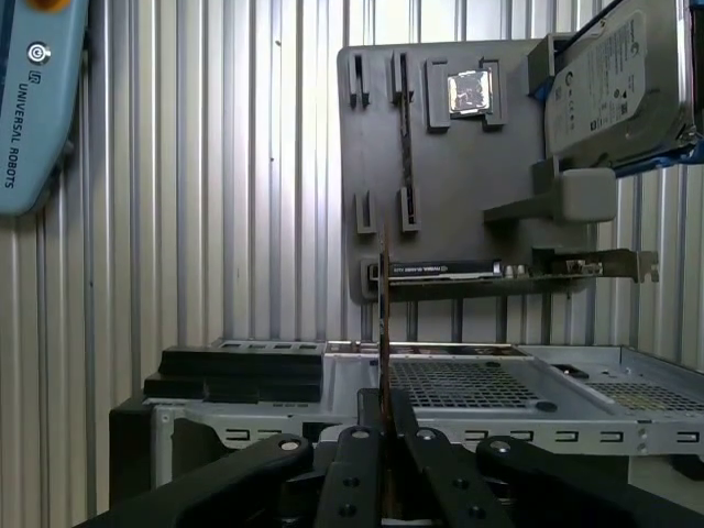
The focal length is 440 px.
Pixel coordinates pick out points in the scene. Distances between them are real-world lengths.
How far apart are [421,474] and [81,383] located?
37.1cm

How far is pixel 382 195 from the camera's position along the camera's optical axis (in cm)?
36.2

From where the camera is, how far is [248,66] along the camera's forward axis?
0.36 metres

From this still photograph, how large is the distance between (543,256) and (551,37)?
0.17 metres

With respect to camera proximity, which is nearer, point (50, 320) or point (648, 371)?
point (648, 371)

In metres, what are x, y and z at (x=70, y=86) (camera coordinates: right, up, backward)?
(-0.214, 0.139, -0.327)

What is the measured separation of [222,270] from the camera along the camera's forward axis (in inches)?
14.46

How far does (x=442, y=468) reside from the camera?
0.10 meters

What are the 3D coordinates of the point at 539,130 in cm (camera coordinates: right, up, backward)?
(15.6, 11.6, -36.1)

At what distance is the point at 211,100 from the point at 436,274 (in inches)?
9.33

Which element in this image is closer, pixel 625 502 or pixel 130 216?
pixel 625 502

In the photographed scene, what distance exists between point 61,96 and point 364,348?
0.989ft

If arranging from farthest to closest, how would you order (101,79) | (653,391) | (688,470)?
(101,79) > (653,391) > (688,470)

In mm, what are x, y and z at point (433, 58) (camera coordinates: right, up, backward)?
(66, 169, -349)

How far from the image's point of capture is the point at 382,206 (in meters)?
0.36

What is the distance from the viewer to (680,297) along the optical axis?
37.7 centimetres

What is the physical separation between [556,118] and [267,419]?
1.001ft

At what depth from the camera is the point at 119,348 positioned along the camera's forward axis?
1.209ft

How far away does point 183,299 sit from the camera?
36.8 cm

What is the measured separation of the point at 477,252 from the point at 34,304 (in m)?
0.38

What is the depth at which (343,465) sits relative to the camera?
100mm

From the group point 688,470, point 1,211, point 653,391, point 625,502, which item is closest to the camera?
point 625,502

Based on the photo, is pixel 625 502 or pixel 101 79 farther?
pixel 101 79
